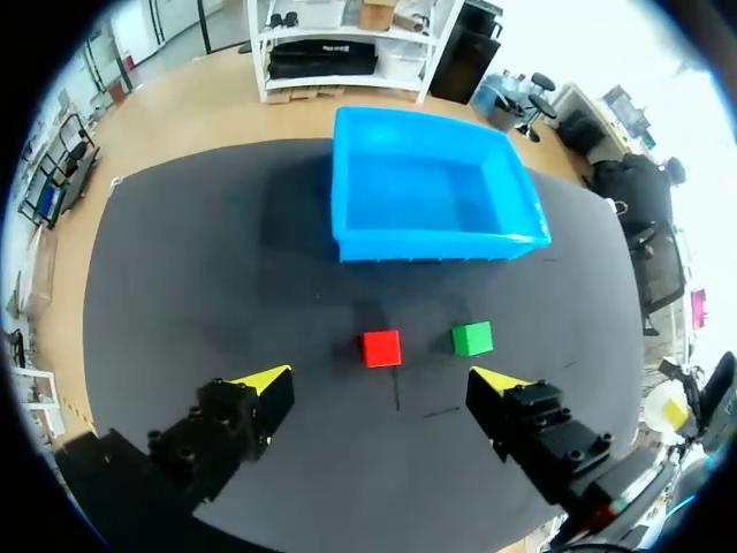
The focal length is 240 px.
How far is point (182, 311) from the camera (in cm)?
19.5
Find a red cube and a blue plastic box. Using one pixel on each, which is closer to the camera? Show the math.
Red cube: pixel (382, 351), depth ≈ 20.0 cm
Blue plastic box: pixel (431, 187), depth ≈ 28.5 cm
Depths: 20.0 < 28.5
Closer: red cube
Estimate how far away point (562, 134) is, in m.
1.674
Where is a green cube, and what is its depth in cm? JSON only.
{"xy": [472, 339], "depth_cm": 21.6}
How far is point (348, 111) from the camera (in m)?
0.213
